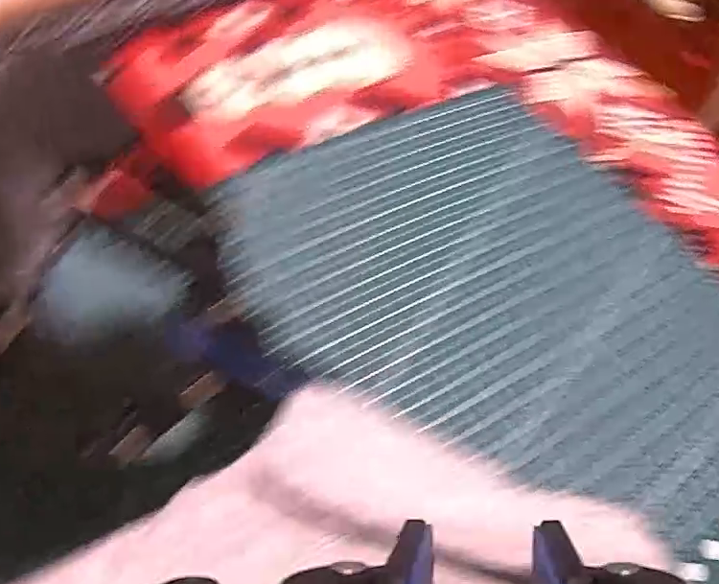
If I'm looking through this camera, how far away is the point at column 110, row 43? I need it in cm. I'd say 39.8 cm.
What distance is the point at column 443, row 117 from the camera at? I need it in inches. It's about 14.8 in away.
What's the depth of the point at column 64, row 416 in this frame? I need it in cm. Depth: 18.4 cm.
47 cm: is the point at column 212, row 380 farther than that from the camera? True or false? False
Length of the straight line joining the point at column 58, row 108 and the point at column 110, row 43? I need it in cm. They're about 24.6 cm apart.
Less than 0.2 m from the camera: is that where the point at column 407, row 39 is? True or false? False
